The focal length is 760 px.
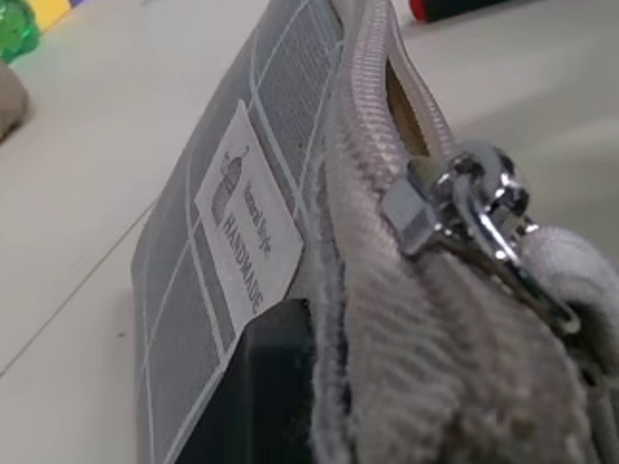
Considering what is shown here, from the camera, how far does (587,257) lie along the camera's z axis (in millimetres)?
70

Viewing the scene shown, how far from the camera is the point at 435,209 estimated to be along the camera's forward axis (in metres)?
0.069

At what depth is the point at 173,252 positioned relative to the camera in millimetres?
174

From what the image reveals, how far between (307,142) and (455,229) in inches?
2.34

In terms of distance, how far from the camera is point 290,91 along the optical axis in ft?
0.454

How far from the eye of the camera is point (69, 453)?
0.671ft

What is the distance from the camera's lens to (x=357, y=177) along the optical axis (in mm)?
78

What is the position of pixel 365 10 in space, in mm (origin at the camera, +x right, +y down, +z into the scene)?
(8, -32, 110)

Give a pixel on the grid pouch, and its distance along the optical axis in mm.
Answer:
(252,208), 137 mm

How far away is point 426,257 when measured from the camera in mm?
68

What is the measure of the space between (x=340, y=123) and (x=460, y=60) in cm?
24.4

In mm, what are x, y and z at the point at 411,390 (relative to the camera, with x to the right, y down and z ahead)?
(8, 13, 63)

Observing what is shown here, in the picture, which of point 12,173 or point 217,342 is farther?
point 12,173

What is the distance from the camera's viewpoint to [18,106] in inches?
17.47

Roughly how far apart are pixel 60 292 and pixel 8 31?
1.224 feet

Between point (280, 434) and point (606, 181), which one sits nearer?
point (280, 434)
